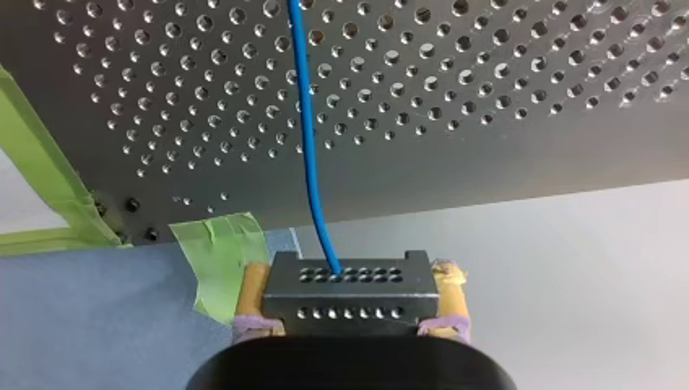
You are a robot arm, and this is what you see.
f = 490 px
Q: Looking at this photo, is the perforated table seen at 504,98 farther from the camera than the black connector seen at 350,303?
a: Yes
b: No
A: a
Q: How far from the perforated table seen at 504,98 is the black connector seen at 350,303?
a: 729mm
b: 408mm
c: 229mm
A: c
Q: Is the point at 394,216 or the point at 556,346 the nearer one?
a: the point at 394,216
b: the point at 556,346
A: a
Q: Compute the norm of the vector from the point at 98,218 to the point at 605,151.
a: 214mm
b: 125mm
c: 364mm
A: c
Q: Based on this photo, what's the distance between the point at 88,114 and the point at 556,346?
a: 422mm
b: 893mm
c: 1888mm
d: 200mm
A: a
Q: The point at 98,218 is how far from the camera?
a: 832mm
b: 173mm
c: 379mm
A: c
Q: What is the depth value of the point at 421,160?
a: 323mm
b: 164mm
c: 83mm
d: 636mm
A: a
